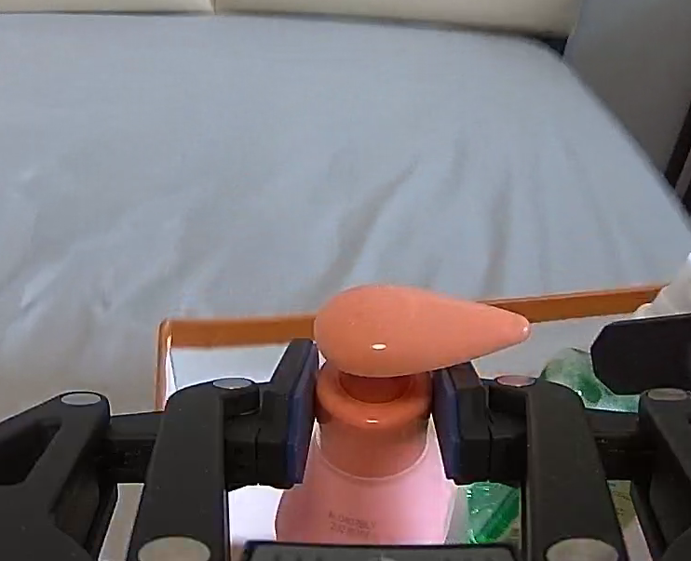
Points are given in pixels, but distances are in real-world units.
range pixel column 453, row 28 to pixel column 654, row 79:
331 mm
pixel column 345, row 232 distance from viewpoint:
477 mm
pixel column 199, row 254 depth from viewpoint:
451 mm
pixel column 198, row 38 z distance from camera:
684 mm
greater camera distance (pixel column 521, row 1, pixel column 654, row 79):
pixel column 654, row 79
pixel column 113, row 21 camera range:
705 mm
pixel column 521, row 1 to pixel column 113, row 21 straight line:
465 mm
